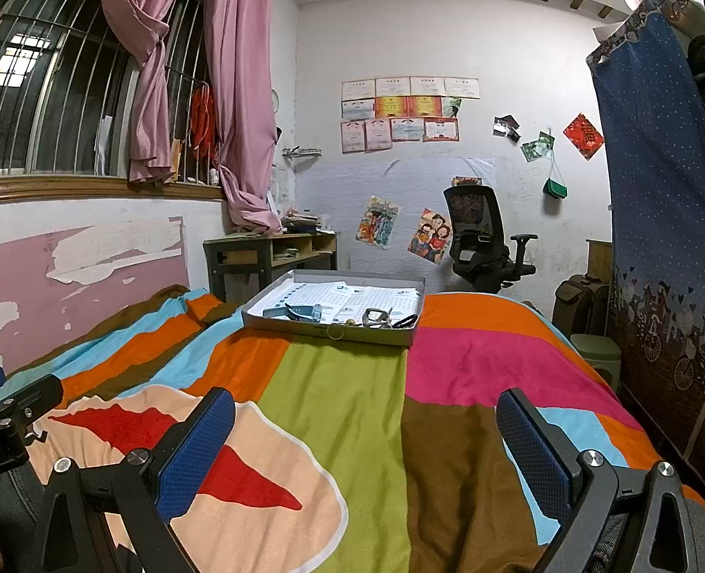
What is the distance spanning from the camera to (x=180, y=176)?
52.28 inches

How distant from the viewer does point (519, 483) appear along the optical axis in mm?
239

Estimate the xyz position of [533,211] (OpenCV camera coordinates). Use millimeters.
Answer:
(1443, -620, 2148)

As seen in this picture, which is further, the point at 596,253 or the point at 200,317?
the point at 596,253

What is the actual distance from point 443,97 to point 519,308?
2.253 metres

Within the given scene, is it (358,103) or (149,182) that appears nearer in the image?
(149,182)

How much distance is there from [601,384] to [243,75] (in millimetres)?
2109

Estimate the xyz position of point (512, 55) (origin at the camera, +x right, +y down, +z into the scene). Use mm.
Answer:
(1380, -2073, 1910)

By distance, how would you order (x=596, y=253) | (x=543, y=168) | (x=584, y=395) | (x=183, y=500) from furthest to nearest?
(x=543, y=168) → (x=596, y=253) → (x=584, y=395) → (x=183, y=500)

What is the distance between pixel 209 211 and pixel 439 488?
165.2 cm

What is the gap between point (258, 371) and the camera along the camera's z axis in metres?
0.500

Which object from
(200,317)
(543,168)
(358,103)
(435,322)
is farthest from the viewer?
(358,103)

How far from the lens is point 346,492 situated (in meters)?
0.282

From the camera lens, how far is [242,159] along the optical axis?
64.88 inches

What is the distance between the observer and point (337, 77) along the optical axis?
2.334 metres

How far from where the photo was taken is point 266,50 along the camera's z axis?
1.589 metres

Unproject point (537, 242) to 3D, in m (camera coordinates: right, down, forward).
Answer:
(1.491, -0.373, 2.179)

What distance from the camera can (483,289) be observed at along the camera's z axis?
1.783m

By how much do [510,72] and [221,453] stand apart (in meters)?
3.042

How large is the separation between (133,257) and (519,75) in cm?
301.4

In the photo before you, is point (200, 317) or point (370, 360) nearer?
point (370, 360)

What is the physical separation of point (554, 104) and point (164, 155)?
9.312 feet

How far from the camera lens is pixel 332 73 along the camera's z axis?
2.334 metres
